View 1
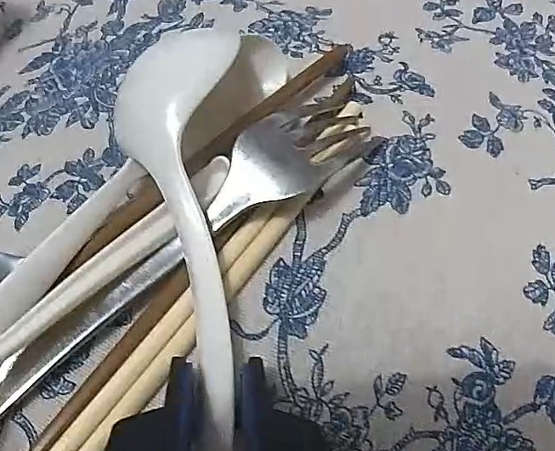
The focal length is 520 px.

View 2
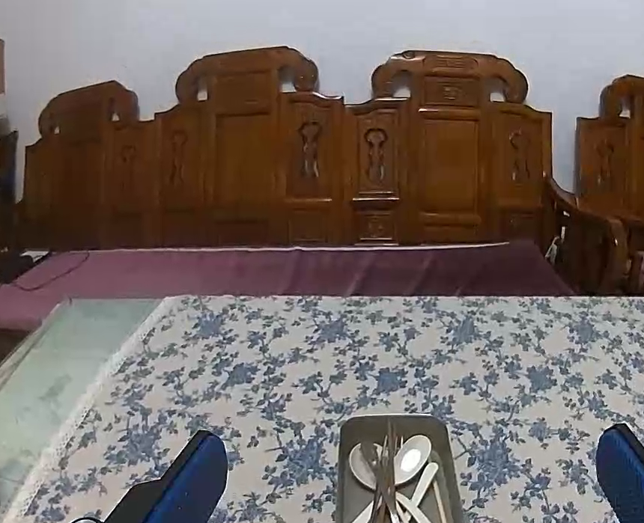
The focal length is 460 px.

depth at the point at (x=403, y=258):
137.1 cm
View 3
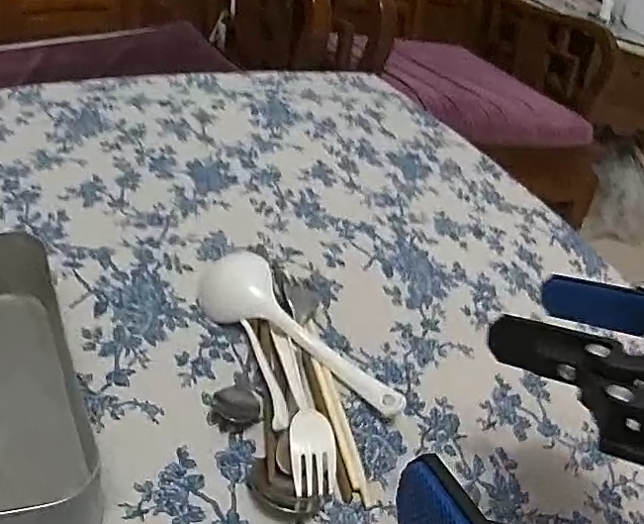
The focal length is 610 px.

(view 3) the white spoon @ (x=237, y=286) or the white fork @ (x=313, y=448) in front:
the white fork
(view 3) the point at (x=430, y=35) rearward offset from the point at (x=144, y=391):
130.8 cm
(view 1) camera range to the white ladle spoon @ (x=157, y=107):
15.2 cm
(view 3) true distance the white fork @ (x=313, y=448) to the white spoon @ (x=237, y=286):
13.5 cm
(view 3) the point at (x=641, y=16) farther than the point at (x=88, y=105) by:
100.8 cm
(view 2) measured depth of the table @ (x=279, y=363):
71.4 cm
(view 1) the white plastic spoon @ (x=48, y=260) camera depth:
13.5 cm
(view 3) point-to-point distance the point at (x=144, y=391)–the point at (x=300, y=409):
9.4 cm
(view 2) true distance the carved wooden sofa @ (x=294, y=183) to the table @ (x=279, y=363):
92.7 cm
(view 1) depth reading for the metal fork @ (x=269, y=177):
14.8 cm
